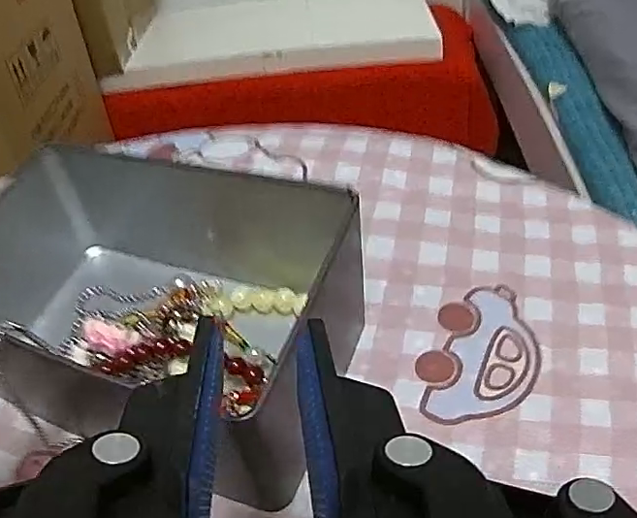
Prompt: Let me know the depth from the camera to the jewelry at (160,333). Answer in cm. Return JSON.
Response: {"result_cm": 23.3}

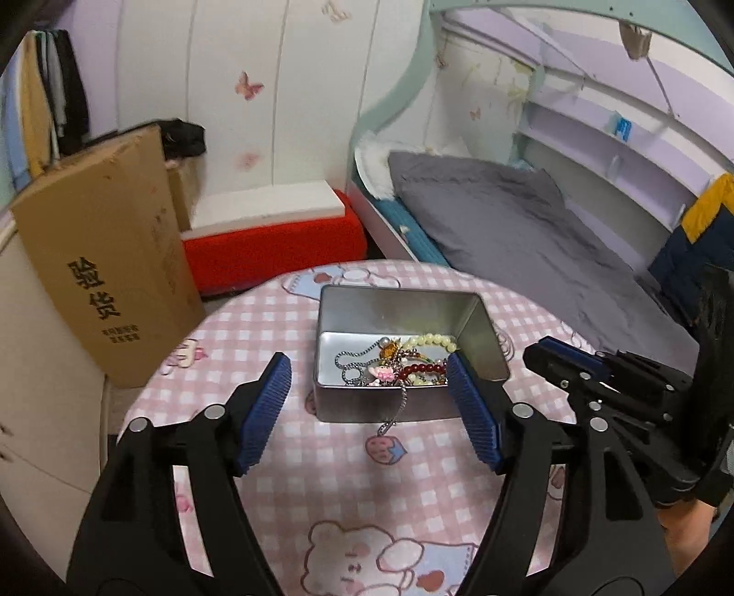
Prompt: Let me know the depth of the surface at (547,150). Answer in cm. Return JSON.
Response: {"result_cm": 141.5}

